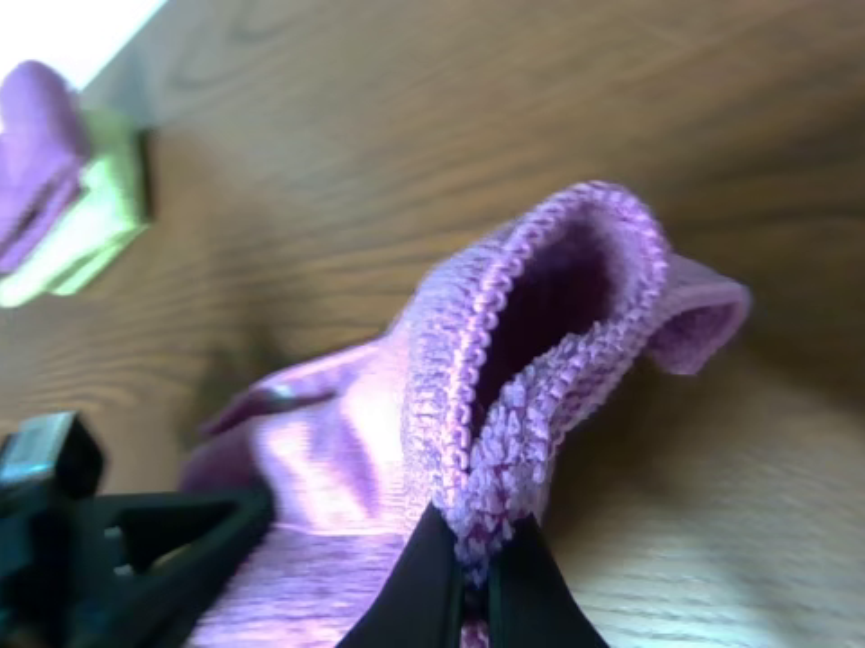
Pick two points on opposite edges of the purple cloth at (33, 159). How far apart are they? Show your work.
Physical size ~ 16.5 cm
Opposite edges: (4, 273), (56, 74)
Size in pixels = sqrt((56 - 4)**2 + (273 - 74)**2) = 206 px
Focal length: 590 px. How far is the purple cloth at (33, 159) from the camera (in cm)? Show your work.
Depth = focal length * physical size / size in pixels = 590 * 16.5 / 206 = 47.3 cm
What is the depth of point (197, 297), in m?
0.370
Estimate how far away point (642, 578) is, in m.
0.171
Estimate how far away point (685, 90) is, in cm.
18.8
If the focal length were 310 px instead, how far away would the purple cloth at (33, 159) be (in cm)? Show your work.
Depth = focal length * physical size / size in pixels = 310 * 16.5 / 206 = 24.8 cm
